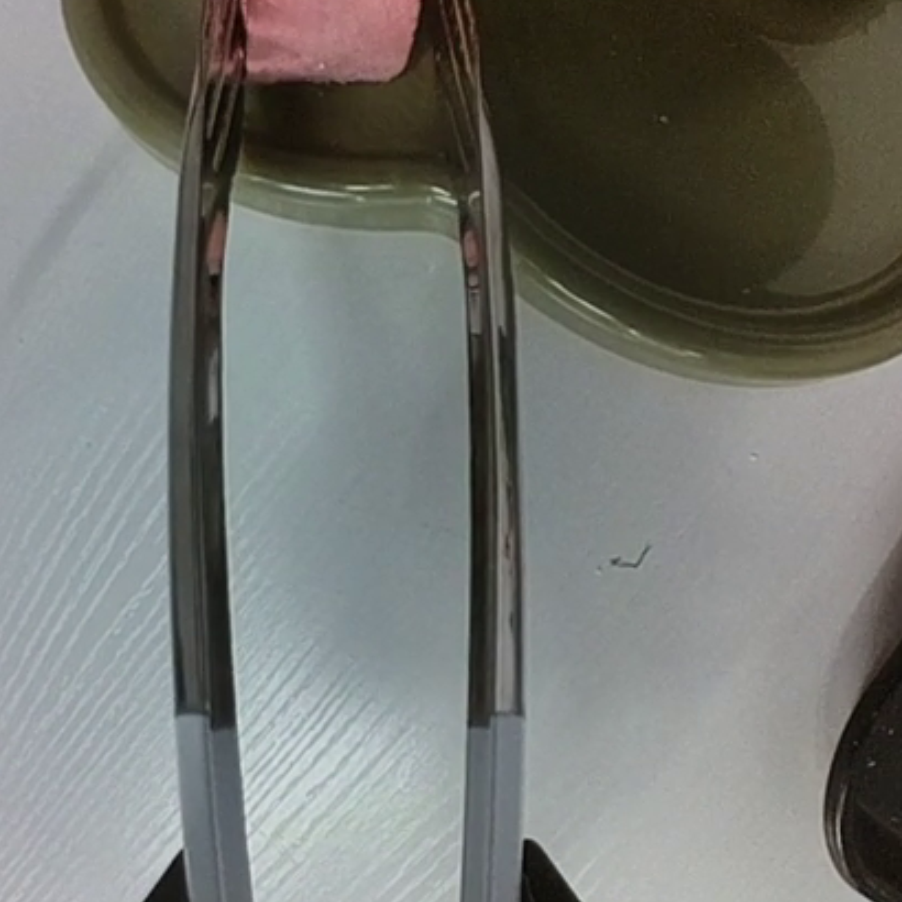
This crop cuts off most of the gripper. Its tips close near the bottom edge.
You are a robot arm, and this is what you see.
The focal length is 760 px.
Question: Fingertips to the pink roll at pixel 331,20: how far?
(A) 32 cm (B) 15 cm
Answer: (B) 15 cm

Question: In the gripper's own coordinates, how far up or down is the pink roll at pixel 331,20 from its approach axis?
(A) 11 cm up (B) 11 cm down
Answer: (A) 11 cm up

